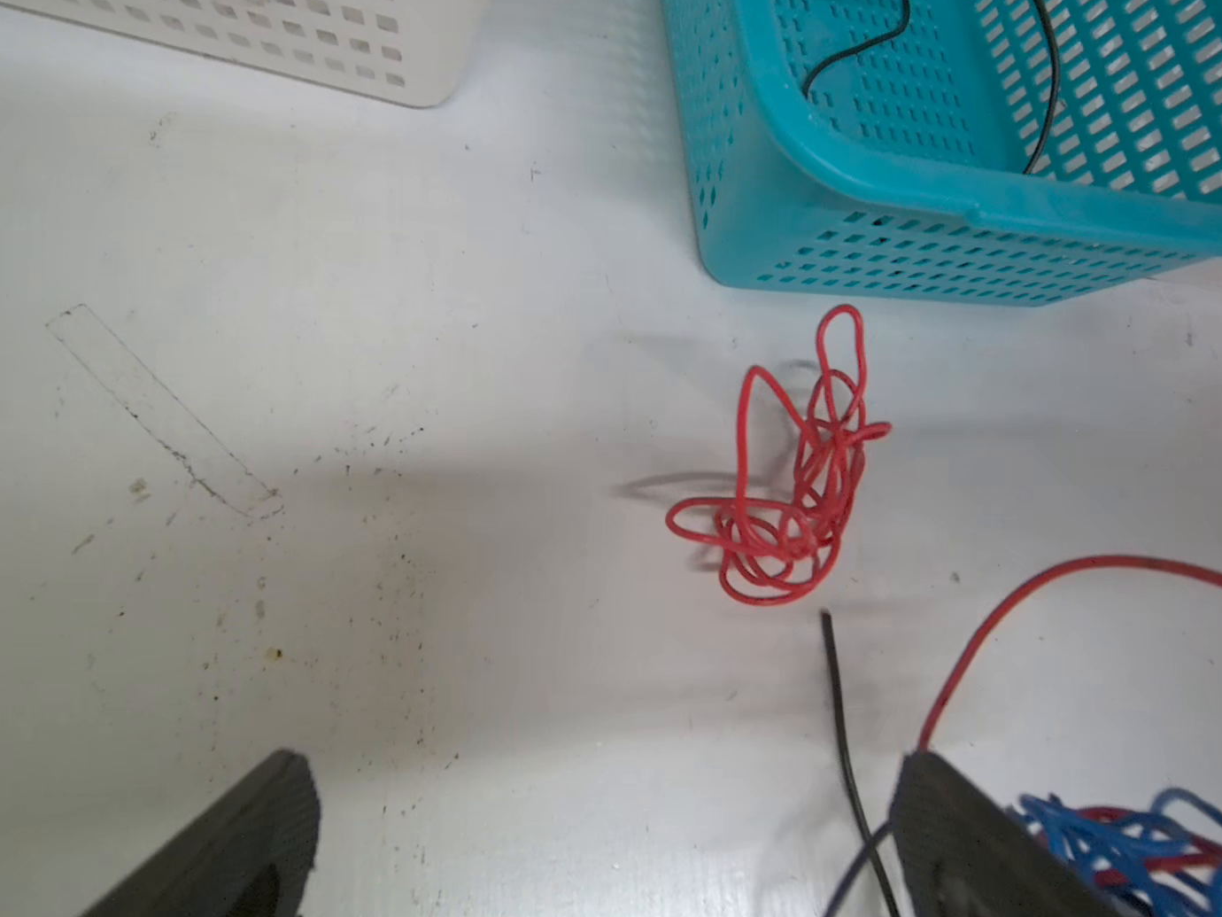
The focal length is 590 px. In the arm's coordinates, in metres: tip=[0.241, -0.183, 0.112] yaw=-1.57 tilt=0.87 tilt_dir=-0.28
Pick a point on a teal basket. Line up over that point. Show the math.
Teal basket: pixel (865, 190)
Going straight down, the gripper lands at: (507, 736)
Gap right in the image: about 0.065 m
Gap up in the image: about 0.123 m
Image right, in the arm's axes = (cos(yaw), sin(yaw)) = (cos(-1.57), sin(-1.57)) = (0.001, -1.000)
Image up, in the arm's axes = (-sin(yaw), cos(yaw)) = (1.000, 0.001)
Move = gap right * image right + gap up * image up = 0.065 * (0.001, -1.000) + 0.123 * (1.000, 0.001) = (0.123, -0.065) m
Target = tip + move = (0.241, -0.183) + (0.123, -0.065) = (0.364, -0.248) m
Length of the move = sqrt(0.123^2 + (-0.065)^2) = 0.139 m
Lined up before moving (within 0.02 m)? 0.139 >= 0.02, so no
